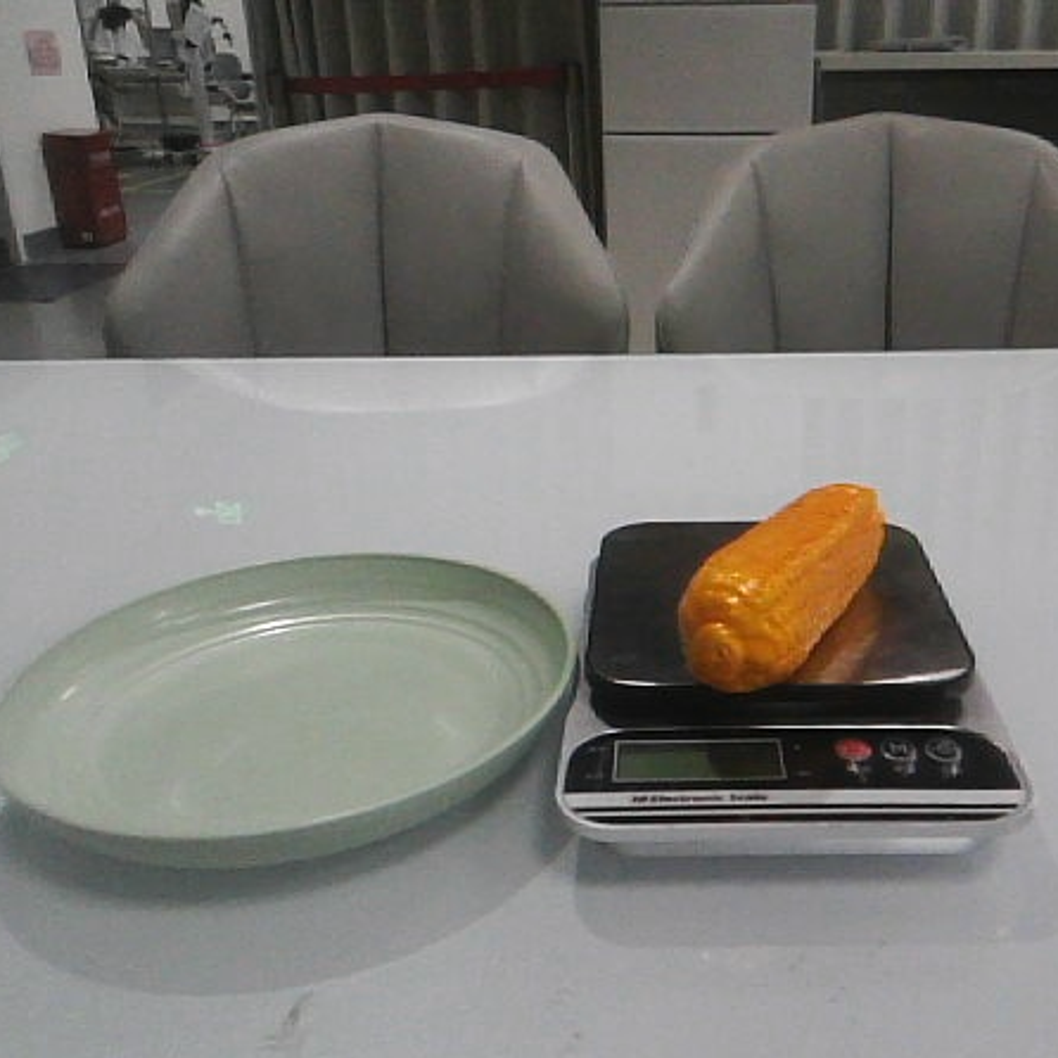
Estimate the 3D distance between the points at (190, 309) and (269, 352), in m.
0.084
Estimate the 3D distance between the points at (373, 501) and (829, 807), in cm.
40.3
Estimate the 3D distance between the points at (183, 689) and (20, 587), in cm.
16.6
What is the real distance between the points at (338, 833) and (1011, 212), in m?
1.046
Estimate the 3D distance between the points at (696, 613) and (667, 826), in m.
0.068
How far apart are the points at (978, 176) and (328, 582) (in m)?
0.928
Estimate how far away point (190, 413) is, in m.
0.833
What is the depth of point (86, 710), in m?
0.431
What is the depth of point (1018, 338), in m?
1.172
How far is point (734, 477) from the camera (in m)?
0.705
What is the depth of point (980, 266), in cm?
118.7
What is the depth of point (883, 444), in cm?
75.2
